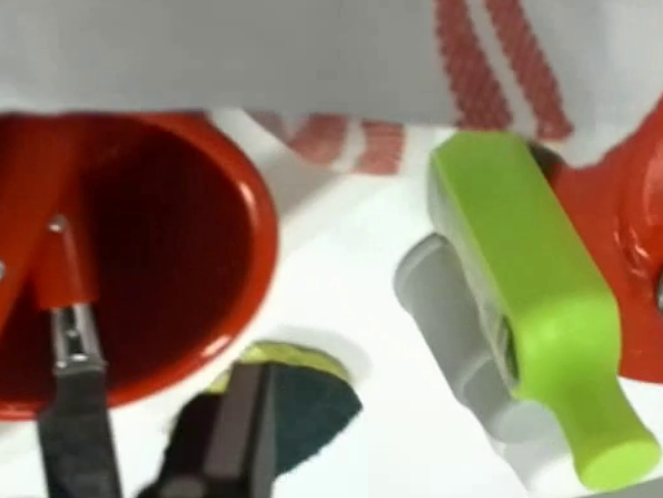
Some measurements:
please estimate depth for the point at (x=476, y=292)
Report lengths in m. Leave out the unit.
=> 0.275
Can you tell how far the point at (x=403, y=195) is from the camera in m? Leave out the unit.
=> 0.310
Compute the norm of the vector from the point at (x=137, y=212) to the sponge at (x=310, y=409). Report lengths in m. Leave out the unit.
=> 0.141
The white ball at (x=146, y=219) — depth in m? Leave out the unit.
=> Not found.
